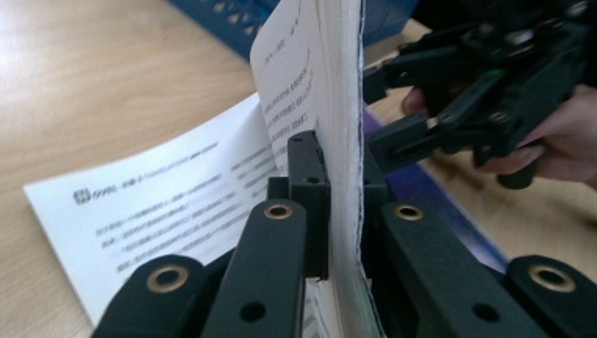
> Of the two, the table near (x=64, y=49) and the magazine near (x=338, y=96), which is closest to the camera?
The magazine.
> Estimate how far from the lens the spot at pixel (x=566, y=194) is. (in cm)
29.9 cm, roughly.
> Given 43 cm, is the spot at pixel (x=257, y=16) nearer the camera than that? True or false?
True.
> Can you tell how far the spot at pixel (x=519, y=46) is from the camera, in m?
Roughly 0.172 m from the viewpoint.
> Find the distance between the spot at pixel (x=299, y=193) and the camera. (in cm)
8.5 cm, roughly.
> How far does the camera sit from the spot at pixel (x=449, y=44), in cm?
22.5 cm or so.
